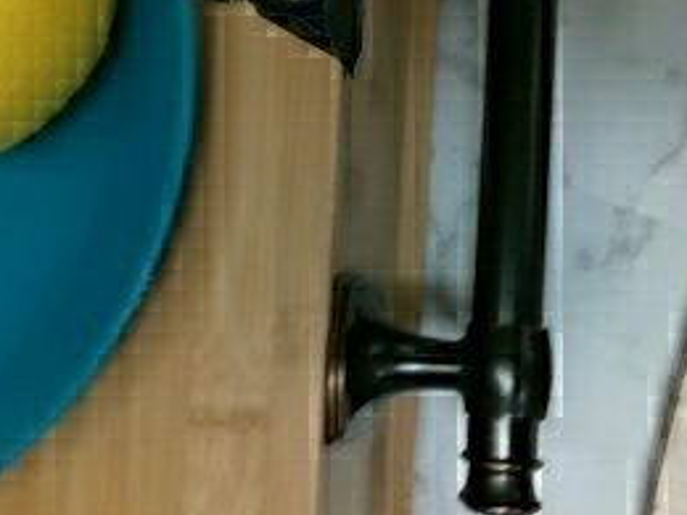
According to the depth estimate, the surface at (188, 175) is 8.8 inches from the camera.
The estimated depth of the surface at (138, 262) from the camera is 8.0 inches.
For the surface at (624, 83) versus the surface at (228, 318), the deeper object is the surface at (624, 83).
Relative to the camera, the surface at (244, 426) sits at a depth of 8.5 inches.
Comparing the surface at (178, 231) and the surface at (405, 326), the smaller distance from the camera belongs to the surface at (178, 231).
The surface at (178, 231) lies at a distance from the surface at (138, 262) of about 0.9 inches.
